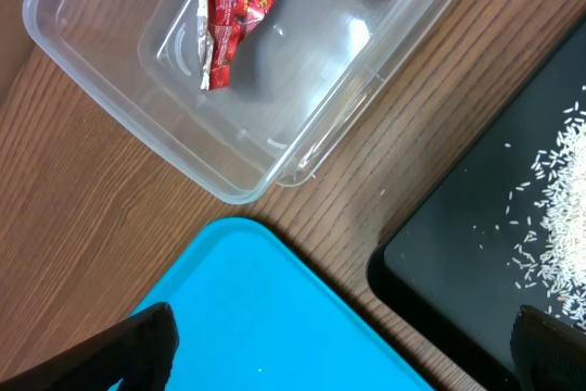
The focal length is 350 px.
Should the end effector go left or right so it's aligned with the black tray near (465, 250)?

right

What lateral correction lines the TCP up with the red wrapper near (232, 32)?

left 8.2 cm

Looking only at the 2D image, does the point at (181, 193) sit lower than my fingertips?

no

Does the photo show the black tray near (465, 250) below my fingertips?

no

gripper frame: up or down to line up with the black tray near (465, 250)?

down

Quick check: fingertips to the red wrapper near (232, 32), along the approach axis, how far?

approximately 21.2 cm

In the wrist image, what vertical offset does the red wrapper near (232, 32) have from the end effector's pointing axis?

up 7.3 cm

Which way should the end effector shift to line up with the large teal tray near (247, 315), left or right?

left

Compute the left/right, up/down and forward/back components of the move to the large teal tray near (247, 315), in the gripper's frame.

left 8.8 cm / down 16.5 cm / forward 17.6 cm

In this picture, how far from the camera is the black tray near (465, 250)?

approximately 28.0 cm

